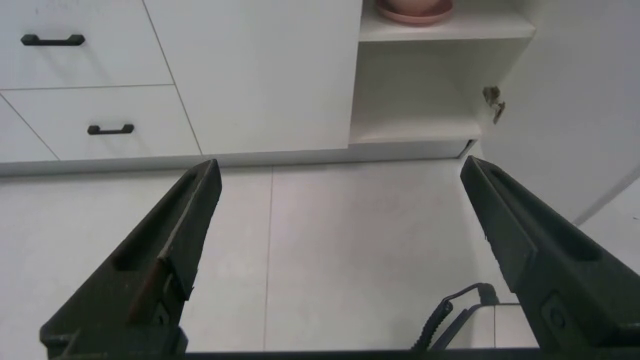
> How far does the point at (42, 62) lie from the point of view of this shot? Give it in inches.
25.6 in.
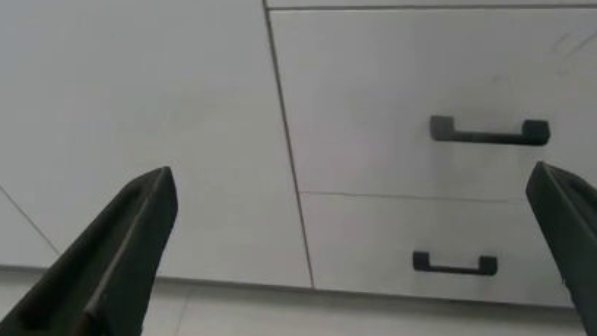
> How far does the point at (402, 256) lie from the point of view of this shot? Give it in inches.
23.6 in.
